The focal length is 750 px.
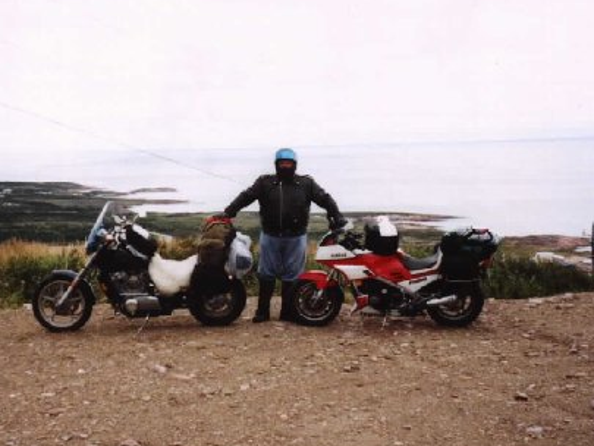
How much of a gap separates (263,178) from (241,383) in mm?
2594

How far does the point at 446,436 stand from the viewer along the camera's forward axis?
15.0 feet

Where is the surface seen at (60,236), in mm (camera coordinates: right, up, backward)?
(-4827, -286, -15223)

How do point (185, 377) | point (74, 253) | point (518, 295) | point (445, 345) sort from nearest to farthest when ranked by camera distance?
point (185, 377) → point (445, 345) → point (518, 295) → point (74, 253)

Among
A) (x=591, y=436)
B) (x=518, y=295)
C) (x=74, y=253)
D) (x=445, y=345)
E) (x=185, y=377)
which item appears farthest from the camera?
(x=74, y=253)

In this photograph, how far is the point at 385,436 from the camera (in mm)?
4568

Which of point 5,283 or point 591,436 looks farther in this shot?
point 5,283

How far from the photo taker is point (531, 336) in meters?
7.04

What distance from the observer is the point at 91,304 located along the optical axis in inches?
284

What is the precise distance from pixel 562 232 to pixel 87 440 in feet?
33.1

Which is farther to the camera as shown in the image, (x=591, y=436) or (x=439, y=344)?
(x=439, y=344)

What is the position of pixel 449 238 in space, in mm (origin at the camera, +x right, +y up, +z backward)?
(1490, -151, -7330)

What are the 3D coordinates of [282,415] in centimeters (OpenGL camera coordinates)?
(-10, -126, -491)

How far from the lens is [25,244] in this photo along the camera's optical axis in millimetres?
13364

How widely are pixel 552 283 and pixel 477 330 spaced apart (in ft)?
12.1

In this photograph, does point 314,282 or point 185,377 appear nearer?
point 185,377

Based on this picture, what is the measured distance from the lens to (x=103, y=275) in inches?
283

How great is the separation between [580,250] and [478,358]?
631 centimetres

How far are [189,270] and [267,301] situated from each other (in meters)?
0.91

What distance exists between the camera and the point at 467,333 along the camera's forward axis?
23.6 ft

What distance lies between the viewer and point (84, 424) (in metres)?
4.75

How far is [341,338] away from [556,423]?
2572 millimetres

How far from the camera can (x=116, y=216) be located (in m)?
7.40
